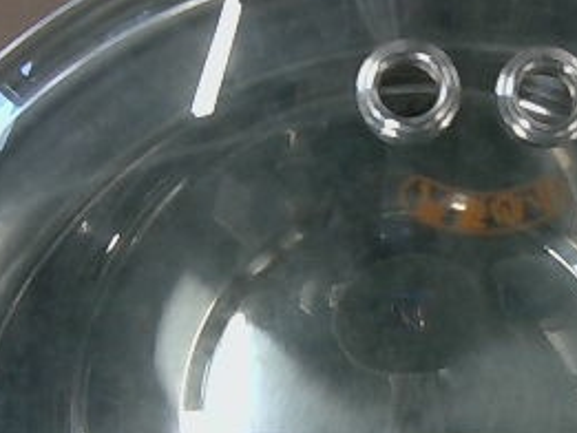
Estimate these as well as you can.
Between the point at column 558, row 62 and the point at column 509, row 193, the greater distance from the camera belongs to the point at column 509, row 193.
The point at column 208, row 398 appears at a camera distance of 258 millimetres.
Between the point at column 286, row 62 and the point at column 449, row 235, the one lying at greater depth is the point at column 449, row 235.
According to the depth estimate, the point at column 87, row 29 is 191 millimetres from the camera.
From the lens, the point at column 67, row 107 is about 197 millimetres away.
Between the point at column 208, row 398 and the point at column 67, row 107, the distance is 92 millimetres.
